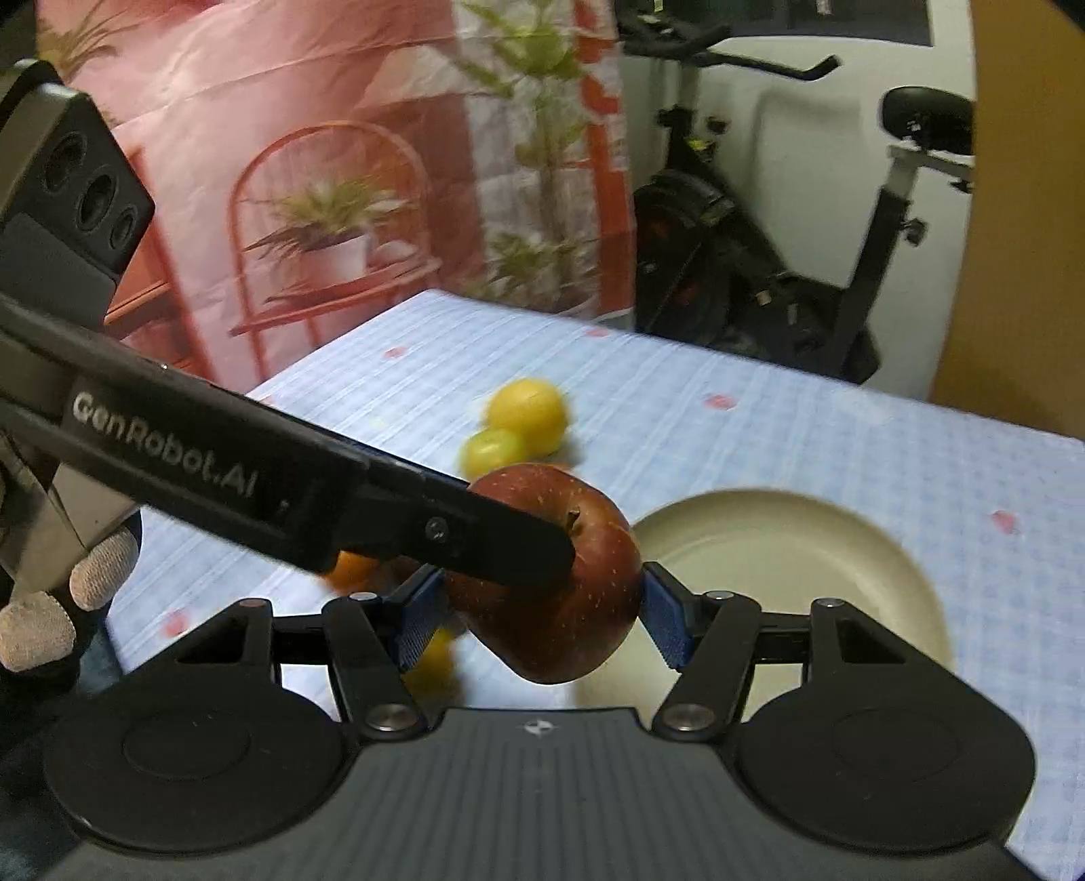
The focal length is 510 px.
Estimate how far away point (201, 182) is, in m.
0.685
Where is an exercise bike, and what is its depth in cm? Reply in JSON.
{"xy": [717, 286], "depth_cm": 114.0}
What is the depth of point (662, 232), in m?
1.208
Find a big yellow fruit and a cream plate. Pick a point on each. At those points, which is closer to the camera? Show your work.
Big yellow fruit: pixel (529, 408), depth: about 33.8 cm
Cream plate: pixel (781, 549), depth: about 26.3 cm
Compare the depths: 26.3 < 33.8
Closer to the camera: cream plate
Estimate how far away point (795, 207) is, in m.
1.116
